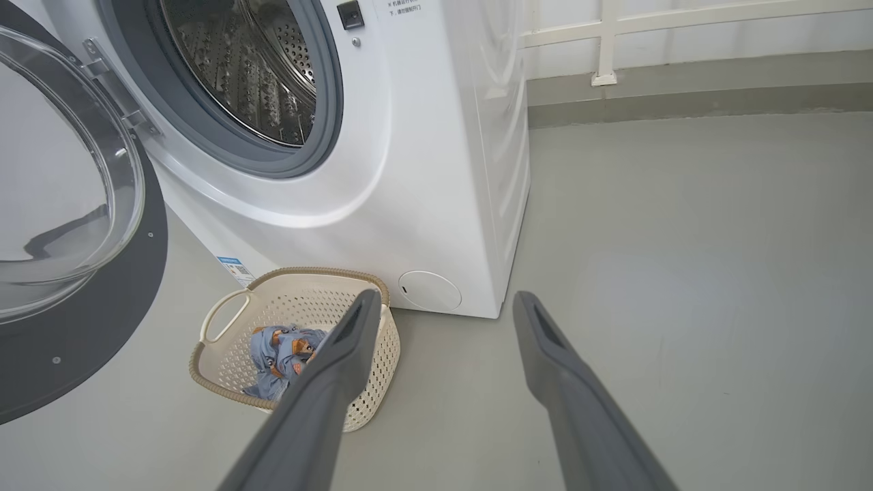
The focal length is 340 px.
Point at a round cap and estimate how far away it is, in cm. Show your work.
Pixel: (430, 290)
Opposite edges: (398, 287), (461, 295)
Apparent size = √((461 - 398)² + (295 - 287)²) = 64 px
Real size ≈ 10.5 cm
Depth = focal length · real size / apparent size = 340 · 10.5 / 64 = 55.8 cm
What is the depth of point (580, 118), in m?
0.968
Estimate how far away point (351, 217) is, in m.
0.466
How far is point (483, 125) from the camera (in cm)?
38.4
